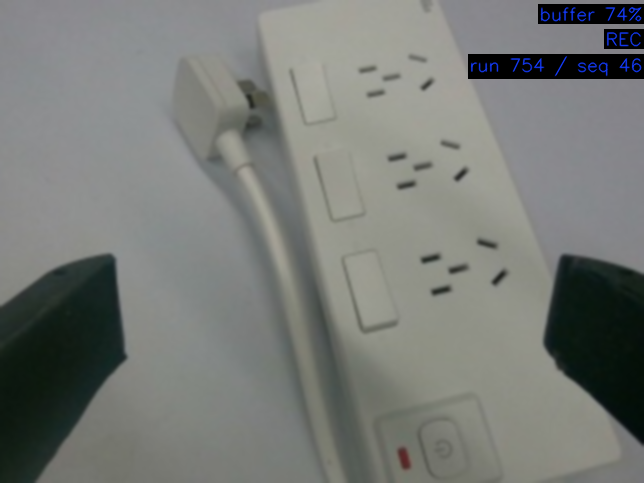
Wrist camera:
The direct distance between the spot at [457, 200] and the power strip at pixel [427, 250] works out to 2.5 centimetres.
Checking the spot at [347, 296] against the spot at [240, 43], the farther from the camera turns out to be the spot at [240, 43].
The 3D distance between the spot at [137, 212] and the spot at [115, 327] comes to 12.4 centimetres.
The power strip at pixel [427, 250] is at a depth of 17.2 centimetres.
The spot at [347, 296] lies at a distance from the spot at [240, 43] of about 14.7 centimetres.
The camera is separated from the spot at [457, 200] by 17.8 centimetres.
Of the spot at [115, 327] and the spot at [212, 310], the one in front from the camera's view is the spot at [115, 327].
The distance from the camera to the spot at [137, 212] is 19.6 centimetres.
